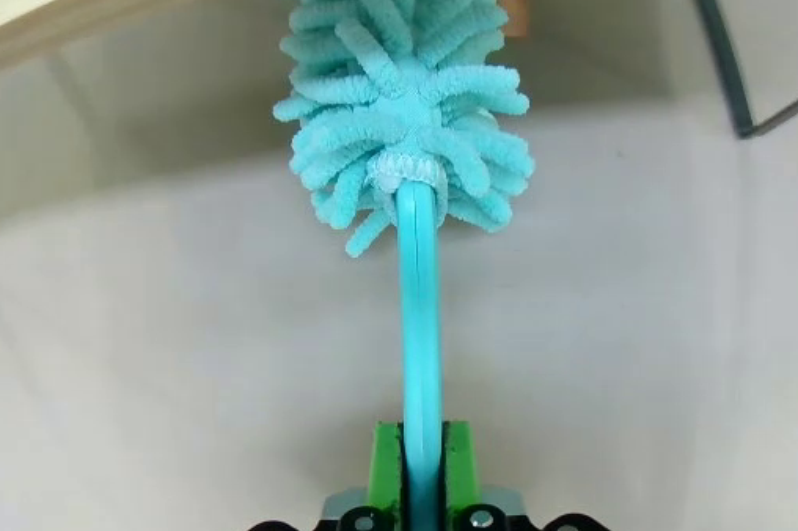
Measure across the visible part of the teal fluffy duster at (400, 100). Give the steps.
Real span ≈ 5.8 cm
Opposite edges: (298, 119), (518, 79)
Span in pixels = √((518 − 298)² + (119 − 79)²) = 224 px
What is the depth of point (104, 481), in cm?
24.0
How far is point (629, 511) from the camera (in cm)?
22.1
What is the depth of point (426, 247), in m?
0.136
